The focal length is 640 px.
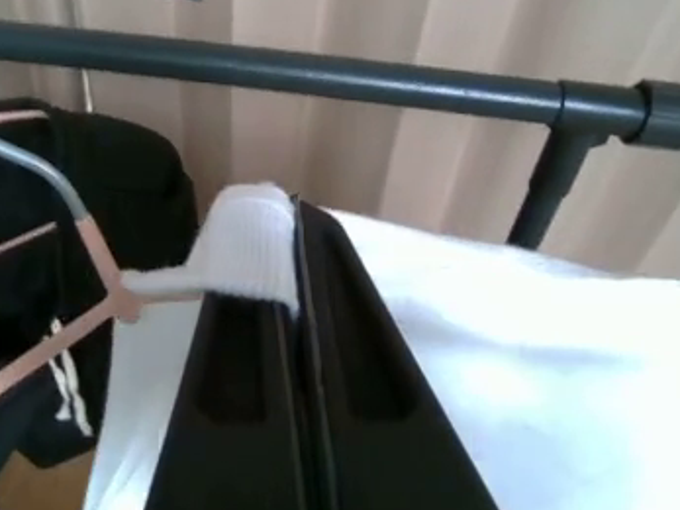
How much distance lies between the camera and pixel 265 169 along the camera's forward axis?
34.99 inches

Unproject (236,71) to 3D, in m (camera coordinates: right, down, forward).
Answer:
(-0.058, -0.102, 0.349)

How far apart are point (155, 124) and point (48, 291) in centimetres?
36.4

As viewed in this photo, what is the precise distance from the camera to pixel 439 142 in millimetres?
863

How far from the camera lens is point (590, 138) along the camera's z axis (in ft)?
1.209

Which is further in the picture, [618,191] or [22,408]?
[618,191]

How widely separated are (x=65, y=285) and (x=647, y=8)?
0.655 m

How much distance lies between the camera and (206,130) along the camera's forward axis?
0.837 m

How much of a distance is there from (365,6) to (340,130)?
17.4 centimetres

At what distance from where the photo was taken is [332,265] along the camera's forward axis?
0.112m

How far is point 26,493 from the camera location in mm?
1256

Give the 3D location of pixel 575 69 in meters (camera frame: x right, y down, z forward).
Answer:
(0.265, -0.214, 0.784)

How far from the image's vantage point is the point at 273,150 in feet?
2.879

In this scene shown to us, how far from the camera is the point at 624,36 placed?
2.451ft

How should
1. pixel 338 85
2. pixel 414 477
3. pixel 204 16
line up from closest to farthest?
pixel 414 477 → pixel 338 85 → pixel 204 16

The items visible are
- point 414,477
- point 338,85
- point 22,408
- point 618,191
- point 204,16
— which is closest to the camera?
point 414,477

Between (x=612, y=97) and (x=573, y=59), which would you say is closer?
(x=612, y=97)

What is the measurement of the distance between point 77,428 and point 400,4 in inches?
23.25

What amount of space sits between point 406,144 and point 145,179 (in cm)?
40.5

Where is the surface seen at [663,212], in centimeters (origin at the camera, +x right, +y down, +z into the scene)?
(42.1, -5.7, 92.4)

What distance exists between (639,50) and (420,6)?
243mm

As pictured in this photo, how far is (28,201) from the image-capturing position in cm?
49.9

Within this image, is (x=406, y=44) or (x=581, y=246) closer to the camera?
(x=406, y=44)
